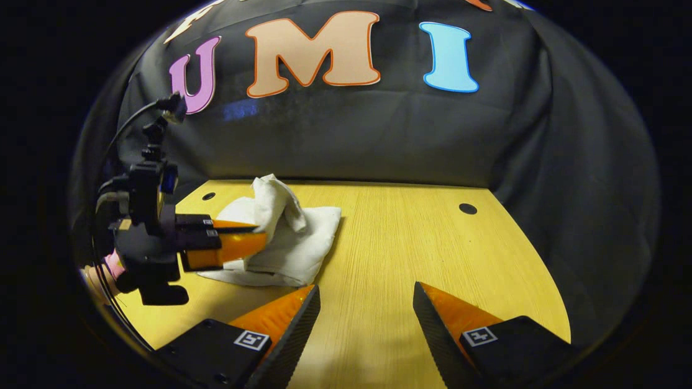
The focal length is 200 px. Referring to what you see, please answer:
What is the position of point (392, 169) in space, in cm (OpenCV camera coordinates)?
(14.4, -8.9, 60.0)

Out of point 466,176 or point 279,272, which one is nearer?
point 279,272

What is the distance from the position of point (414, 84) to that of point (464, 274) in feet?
1.759

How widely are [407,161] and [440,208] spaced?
189mm

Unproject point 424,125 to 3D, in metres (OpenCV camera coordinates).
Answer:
(0.215, -0.224, 0.498)

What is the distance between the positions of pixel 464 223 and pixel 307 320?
483mm

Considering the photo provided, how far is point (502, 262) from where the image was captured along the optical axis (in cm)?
31.6

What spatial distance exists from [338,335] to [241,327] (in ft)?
0.740

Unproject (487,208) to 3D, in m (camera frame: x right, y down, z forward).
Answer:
(0.430, 0.044, 0.493)

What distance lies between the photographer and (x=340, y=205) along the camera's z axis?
55.4 centimetres

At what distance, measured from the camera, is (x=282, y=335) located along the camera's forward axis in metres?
0.077

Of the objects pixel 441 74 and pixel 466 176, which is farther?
pixel 466 176

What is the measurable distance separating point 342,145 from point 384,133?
12.9 centimetres

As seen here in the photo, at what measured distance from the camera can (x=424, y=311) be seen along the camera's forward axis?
111mm

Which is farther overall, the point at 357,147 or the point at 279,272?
the point at 357,147

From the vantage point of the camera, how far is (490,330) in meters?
0.055

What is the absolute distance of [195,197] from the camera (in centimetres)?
63.5

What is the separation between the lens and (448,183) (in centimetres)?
60.3

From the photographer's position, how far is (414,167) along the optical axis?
0.585 meters

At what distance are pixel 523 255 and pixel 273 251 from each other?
0.570 meters

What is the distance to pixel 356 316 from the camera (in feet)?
0.861
